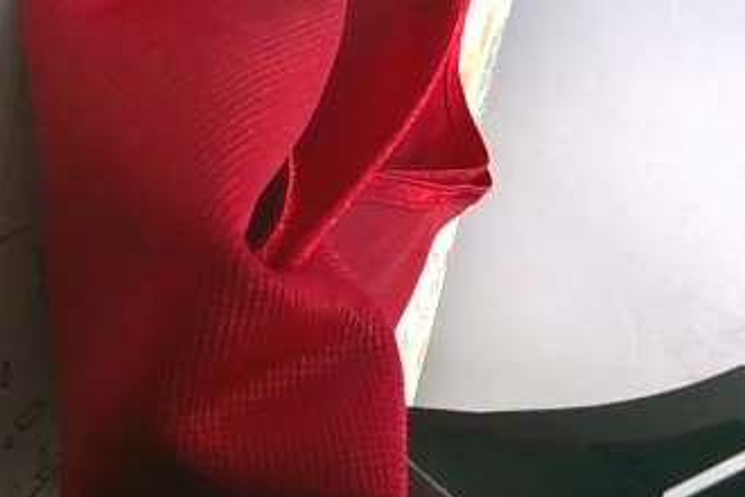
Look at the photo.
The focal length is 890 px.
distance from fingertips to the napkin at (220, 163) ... 8 cm.
